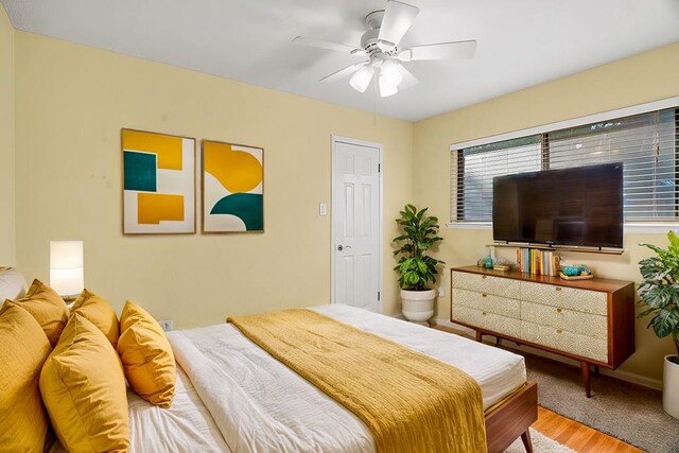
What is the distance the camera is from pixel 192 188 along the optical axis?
10.1ft

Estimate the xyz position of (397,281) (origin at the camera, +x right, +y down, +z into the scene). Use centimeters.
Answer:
(76, 72, 458)

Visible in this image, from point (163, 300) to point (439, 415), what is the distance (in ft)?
8.08

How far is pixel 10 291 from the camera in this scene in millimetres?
1490

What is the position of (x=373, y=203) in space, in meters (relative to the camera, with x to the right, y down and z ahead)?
(0.43, -0.29, 4.34)

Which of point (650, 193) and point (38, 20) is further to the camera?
point (650, 193)

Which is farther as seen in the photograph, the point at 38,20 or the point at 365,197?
the point at 365,197

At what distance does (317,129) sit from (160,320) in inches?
95.8

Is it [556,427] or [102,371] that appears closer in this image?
[102,371]

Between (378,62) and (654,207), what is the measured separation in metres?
2.44

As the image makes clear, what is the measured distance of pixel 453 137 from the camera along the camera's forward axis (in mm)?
4195

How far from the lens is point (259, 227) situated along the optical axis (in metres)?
3.45

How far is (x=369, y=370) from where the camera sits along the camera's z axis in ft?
5.28

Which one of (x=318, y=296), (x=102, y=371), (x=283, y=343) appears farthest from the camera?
(x=318, y=296)

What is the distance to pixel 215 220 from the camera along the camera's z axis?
321cm

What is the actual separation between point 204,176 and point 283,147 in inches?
34.8

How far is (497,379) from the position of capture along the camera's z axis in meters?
1.68

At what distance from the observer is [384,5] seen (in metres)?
2.14

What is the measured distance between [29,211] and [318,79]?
2.49 metres

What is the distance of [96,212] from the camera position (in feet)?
8.79

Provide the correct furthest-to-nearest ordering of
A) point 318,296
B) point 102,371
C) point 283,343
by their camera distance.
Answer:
point 318,296
point 283,343
point 102,371

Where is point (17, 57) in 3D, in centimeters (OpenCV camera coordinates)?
(-222, -116, 241)

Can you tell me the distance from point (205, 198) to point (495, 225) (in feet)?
9.46
